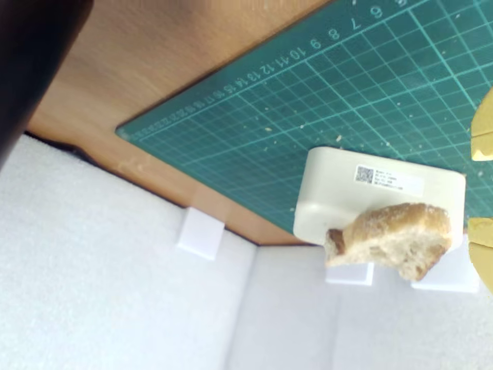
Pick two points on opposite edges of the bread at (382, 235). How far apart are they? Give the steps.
Real size ≈ 8.4 cm
Opposite edges: (344, 229), (449, 247)
Size in pixels = √((449 − 344)² + (247 − 229)²) = 107 px
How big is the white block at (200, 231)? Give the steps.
Real size ≈ 6.6 cm
Opposite edges: (194, 253), (206, 214)
Size in pixels = √((206 − 194)² + (253 − 214)²) = 41 px
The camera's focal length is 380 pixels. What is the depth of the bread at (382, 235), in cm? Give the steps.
Distance from the camera = focal length × real size ÷ size in pixels = 380 × 8.4 ÷ 107 = 29.8 cm
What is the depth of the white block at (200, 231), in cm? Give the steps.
Distance from the camera = focal length × real size ÷ size in pixels = 380 × 6.6 ÷ 41 = 61.2 cm
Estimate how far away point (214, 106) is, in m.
0.34
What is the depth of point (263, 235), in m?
0.66
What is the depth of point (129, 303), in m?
0.55
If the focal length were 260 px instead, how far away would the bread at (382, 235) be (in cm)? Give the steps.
Distance from the camera = focal length × real size ÷ size in pixels = 260 × 8.4 ÷ 107 = 20.4 cm
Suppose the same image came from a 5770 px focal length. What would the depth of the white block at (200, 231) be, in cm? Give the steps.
Distance from the camera = focal length × real size ÷ size in pixels = 5770 × 6.6 ÷ 41 = 928.8 cm
